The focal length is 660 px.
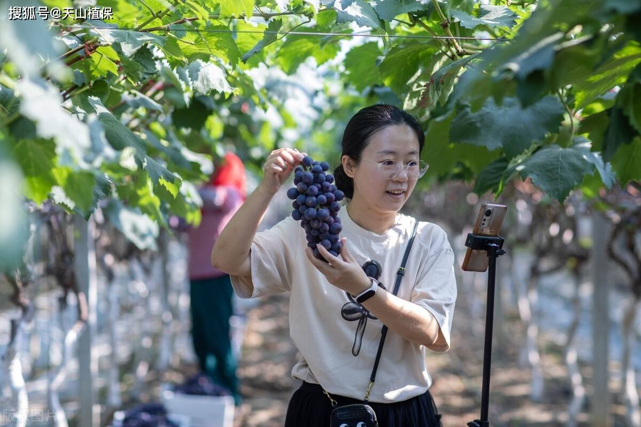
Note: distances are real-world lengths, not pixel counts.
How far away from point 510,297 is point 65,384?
818cm

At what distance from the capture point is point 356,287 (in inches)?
65.5

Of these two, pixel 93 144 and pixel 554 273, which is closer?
pixel 93 144

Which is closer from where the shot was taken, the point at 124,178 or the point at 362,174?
the point at 362,174

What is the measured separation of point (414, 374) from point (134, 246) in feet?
11.9

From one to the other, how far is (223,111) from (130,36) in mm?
2188

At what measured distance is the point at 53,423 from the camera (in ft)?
10.9

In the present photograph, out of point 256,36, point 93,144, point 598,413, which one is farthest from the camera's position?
point 598,413

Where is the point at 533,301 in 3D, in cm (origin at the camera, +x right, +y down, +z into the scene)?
(183, 76, 570)

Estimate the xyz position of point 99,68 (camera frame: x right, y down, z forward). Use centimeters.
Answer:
(-60, -39, 178)

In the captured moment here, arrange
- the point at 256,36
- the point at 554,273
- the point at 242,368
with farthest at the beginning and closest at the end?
the point at 242,368, the point at 554,273, the point at 256,36

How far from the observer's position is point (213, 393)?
14.6 feet

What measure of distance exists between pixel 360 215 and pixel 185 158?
1197 millimetres

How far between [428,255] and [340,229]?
1.28ft

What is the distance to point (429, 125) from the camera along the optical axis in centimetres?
258

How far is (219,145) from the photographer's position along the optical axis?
4332 millimetres

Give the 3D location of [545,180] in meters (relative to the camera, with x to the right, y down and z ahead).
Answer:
(0.70, -0.10, 2.05)

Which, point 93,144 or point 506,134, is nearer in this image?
point 93,144

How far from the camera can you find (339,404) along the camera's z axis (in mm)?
1880

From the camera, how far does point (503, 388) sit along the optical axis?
611cm

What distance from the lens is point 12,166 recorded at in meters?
1.02

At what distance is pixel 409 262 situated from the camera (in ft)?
6.32

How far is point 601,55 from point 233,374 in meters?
4.40
